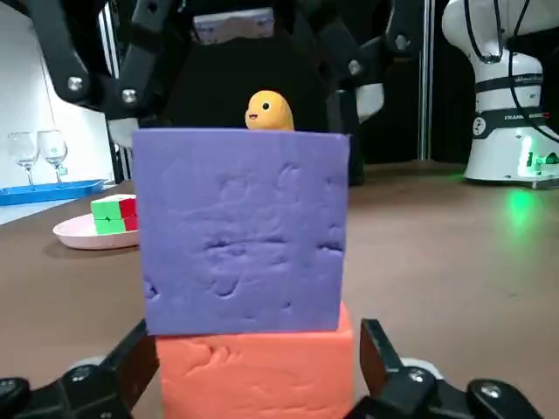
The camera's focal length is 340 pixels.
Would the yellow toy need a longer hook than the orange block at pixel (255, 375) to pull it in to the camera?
yes
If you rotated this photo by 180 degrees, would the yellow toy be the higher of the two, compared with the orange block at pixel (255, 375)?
no
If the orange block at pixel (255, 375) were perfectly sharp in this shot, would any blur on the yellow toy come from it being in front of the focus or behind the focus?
behind the focus
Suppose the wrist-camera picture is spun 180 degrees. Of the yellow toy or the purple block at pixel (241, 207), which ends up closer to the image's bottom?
the yellow toy
